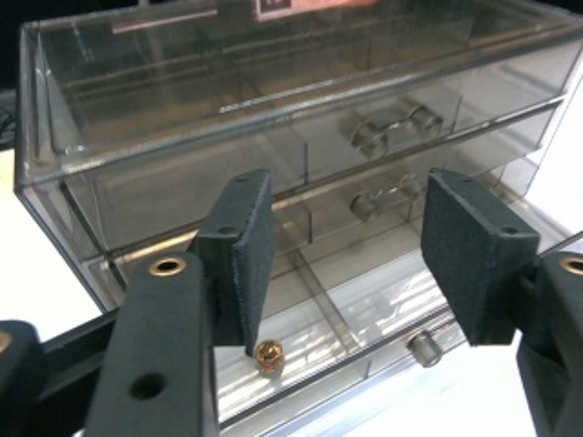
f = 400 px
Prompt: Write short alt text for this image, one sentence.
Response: A black two-finger gripper in front of a clear plastic drawer unit with one drawer pulled open.

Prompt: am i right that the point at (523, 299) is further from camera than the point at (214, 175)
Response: nope

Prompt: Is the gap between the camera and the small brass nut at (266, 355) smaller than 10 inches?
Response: yep

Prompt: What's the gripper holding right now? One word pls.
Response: Nothing

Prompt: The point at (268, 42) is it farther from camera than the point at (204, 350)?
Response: yep

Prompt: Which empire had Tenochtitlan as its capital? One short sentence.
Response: Tenochtitlan was the capital of the Aztec Empire.

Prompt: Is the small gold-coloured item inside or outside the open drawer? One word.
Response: Inside

